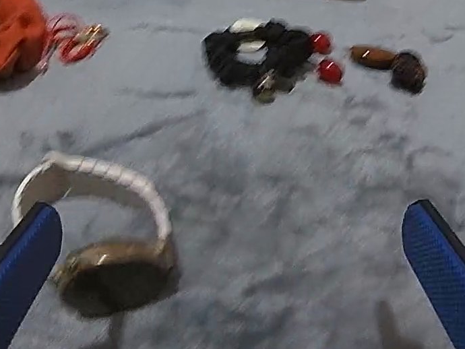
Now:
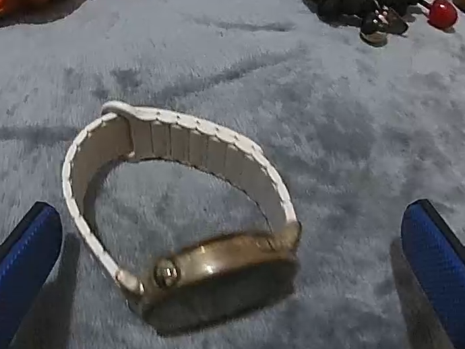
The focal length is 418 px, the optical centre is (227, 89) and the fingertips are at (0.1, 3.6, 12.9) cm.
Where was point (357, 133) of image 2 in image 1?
[233, 176]
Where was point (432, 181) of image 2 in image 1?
[298, 212]
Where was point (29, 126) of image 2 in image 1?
out of view
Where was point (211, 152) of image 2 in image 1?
[118, 191]
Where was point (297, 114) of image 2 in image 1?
[188, 163]
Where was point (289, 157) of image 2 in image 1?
[179, 195]
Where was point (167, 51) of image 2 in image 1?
[96, 116]
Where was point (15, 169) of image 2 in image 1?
out of view
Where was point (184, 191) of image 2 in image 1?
[103, 218]
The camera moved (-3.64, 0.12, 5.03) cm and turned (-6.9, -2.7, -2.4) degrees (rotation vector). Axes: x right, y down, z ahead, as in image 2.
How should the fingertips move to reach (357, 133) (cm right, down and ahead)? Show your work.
Match in image 1: (233, 176)
Lens distortion: small
Corrected for the turn = (233, 176) rotated by (6.9, 2.7, 2.4) degrees = (250, 125)
Shift in x = 250 - 357 = -107 px
Pixels from centre = 250 - 227 = 23 px
Depth = (focal length * move right - pixels from centre * move ahead) / shift = (418 * (-3.64) - 23 * 5.03) / (-107) = (-1521.52 - 115.69) / (-107) = -1637.21 / (-107) = 15.3 cm
Right of the camera: about 4.9 cm
Down from the camera: about 1.7 cm
From the fingertips = (right, down, depth) - fingertips = (4.9, 1.7, 15.3) - (0.1, 3.6, 12.9) = (4.8, -1.9, 2.4) cm
Would closing now pinch that exact spot? no
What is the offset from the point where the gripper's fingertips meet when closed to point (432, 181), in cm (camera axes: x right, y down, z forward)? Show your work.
Match in image 1: (298, 212)
Lens distortion: too large to triangulate
Estimated depth: about 14.0 cm
Right of the camera: about 7.6 cm
Down from the camera: about 3.5 cm
From the fingertips = (right, down, depth) - fingertips = (7.6, 3.5, 14.0) - (0.1, 3.6, 12.9) = (7.5, -0.1, 1.1) cm
Would closing now pinch that exact spot? no
